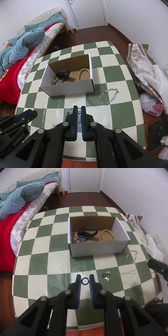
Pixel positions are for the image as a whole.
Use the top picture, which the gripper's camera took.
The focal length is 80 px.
> Which is closer: the spot at [137, 125], the spot at [64, 111]? Tell me briefly.
The nearer one is the spot at [137, 125].
> Checking: how far is the spot at [100, 21] from my camera right now? Tell me briefly.
Depth: 171.7cm.
> Quick one: depth of the spot at [55, 28]? Tell me briefly.
109.7cm or so.
> Is the spot at [17, 118] nearer to the camera than the spot at [50, 114], or the other way round? Tell me briefly.
The spot at [17, 118] is closer.
> Can you tell how far the spot at [121, 35] is from the camera? Tell me briefly.
Approximately 129.2cm.
> Give the 3D distance separating the spot at [121, 35] and the spot at [100, 21]. Tell me briefly.
The distance is about 94.9cm.
